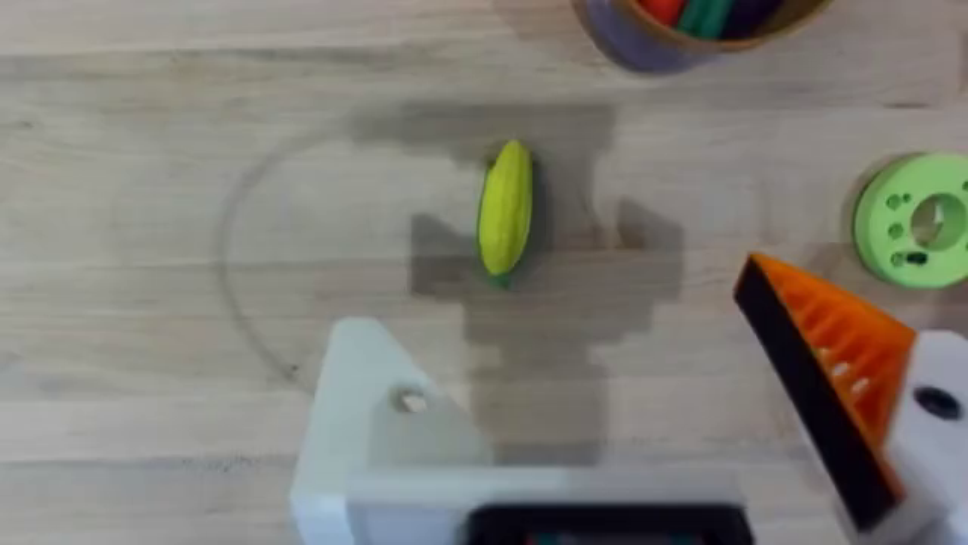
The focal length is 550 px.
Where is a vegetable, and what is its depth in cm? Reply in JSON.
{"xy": [507, 208], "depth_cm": 35.5}
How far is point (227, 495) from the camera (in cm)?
39.4
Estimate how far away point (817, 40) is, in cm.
38.2
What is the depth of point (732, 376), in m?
0.39
